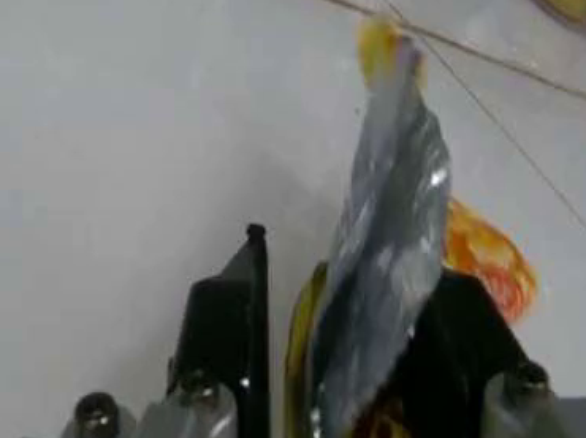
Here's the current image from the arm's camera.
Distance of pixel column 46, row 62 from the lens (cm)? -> Roughly 15.9 cm from the viewpoint.
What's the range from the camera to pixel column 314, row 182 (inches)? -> Pixel column 314, row 182 sits about 7.0 in away.
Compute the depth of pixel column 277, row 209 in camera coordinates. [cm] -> It's 16.3 cm away.
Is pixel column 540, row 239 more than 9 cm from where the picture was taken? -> Yes.
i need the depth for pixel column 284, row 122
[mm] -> Roughly 190 mm from the viewpoint.
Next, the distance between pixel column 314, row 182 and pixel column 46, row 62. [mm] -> I get 90 mm.
